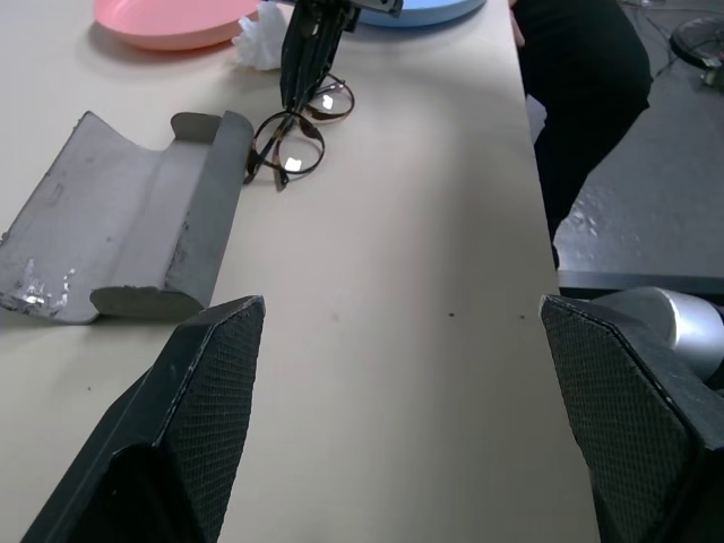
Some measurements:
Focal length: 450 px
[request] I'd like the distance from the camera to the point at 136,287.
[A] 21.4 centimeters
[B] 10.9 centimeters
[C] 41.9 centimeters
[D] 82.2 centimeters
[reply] A
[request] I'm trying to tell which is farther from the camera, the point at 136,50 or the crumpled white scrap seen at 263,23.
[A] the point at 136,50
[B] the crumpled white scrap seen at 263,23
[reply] A
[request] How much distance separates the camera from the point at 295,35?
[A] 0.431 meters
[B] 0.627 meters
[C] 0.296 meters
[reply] C
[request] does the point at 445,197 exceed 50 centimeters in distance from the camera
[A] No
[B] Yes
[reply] A
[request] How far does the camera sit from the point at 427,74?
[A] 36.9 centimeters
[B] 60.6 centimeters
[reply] A
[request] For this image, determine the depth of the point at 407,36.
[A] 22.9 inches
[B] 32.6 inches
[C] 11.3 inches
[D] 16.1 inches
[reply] D
